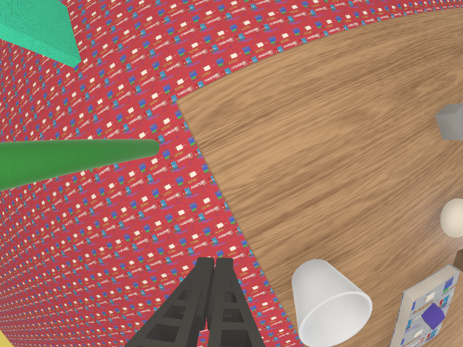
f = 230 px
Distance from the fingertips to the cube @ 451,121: 332 millimeters.
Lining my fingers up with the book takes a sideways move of 302 millimeters to the right.
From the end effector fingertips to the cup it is 200 millimeters.
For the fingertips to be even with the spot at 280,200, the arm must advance 135 millimeters.
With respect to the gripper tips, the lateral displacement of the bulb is 311 millimeters to the right.
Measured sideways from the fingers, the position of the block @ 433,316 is 334 millimeters to the right.
